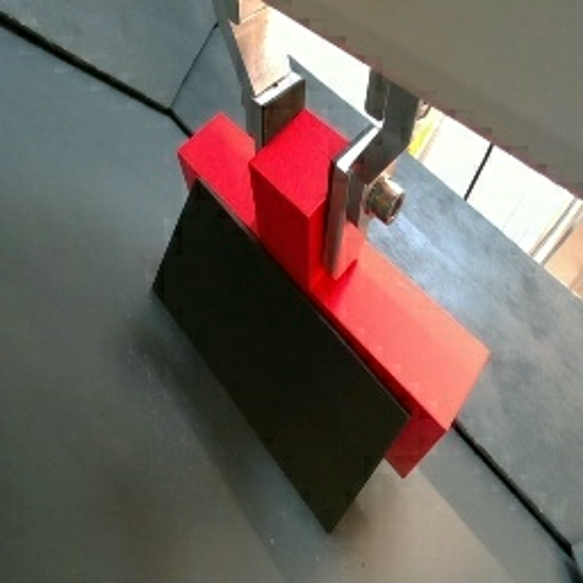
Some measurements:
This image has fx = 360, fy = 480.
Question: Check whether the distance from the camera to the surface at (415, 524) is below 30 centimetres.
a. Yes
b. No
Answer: a.

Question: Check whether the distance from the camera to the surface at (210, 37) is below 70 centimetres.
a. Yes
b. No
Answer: a.

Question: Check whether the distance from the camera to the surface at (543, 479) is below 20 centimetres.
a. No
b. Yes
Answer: a.

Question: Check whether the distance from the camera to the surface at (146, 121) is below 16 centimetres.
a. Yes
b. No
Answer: b.

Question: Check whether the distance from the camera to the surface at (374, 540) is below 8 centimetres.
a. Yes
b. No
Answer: b.

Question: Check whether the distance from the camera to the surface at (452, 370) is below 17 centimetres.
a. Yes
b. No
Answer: a.

